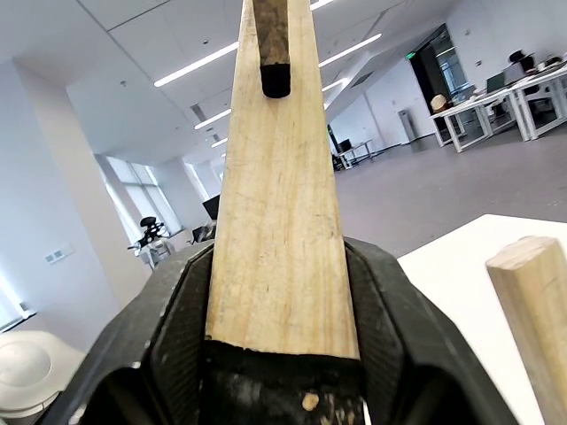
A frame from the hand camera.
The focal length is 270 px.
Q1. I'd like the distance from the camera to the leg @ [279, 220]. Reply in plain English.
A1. Roughly 8.8 cm from the viewpoint.

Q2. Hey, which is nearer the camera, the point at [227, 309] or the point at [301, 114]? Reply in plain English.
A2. The point at [227, 309] is nearer.

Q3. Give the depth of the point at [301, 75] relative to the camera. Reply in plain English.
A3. Approximately 11.5 cm.

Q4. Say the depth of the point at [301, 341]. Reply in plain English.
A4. The point at [301, 341] sits about 7.0 cm away.

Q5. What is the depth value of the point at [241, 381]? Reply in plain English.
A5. The depth is 6.8 cm.

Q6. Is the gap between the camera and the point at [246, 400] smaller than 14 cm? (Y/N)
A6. Y

